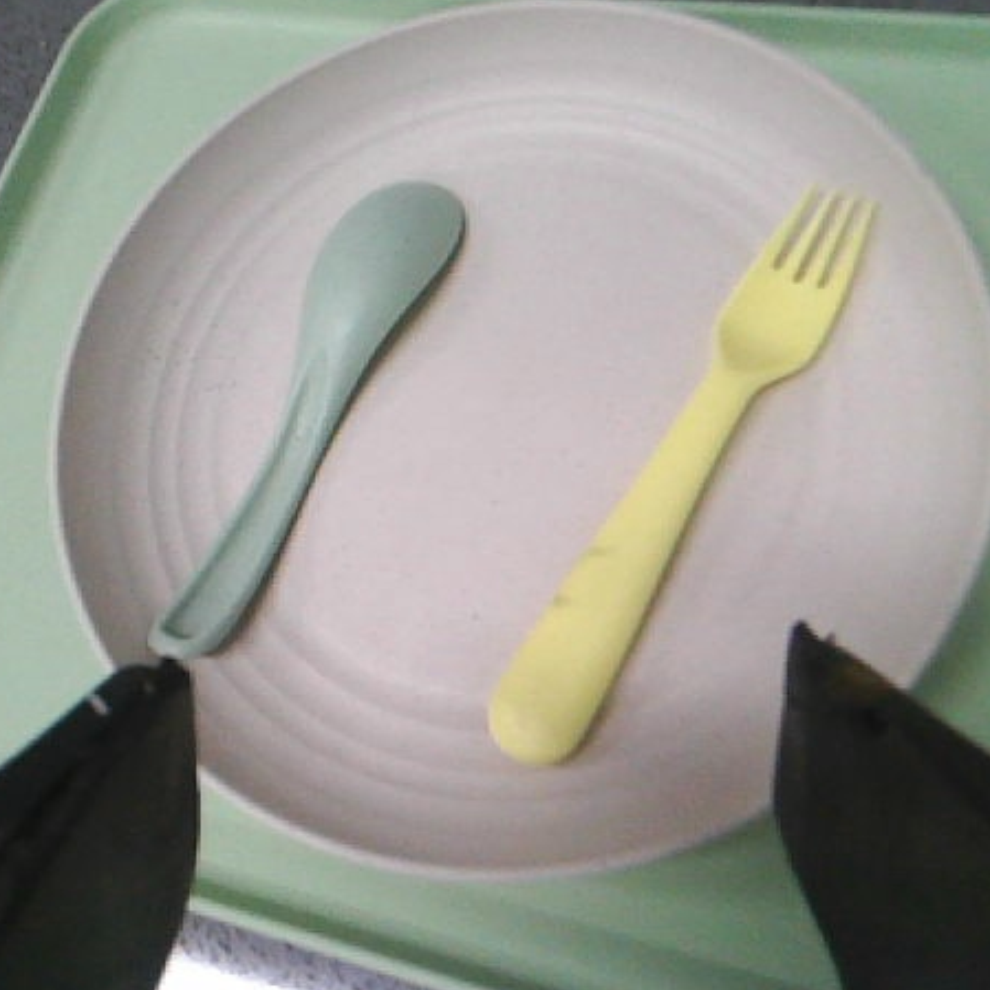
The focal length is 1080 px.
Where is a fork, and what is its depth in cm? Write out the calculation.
Pixel: (686, 477)
Endpoints: (510, 757), (853, 194)
Span in pixels = √((853 − 510)² + (757 − 194)²) = 659 px
True span ≈ 16.2 cm
Depth = focal length × true span ÷ span in pixels = 1080 × 16.2 ÷ 659 = 26.5 cm
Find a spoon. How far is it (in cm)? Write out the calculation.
Pixel: (323, 389)
Endpoints: (157, 653), (429, 184)
Span in pixels = √((429 − 157)² + (653 − 184)²) = 542 px
True span ≈ 14.6 cm
Depth = focal length × true span ÷ span in pixels = 1080 × 14.6 ÷ 542 = 29.1 cm
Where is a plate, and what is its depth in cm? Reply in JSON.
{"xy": [532, 409], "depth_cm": 28.1}
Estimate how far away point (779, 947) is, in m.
0.225
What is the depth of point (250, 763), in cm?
24.4
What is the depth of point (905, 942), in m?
0.087
